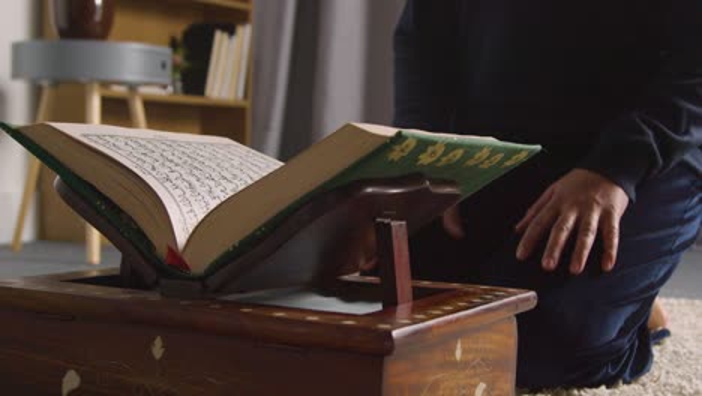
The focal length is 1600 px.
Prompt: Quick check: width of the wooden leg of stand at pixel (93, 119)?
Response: 0.03 m.

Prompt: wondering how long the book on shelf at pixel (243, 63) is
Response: 0.21 m.

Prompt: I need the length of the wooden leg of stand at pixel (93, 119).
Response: 0.41 m.

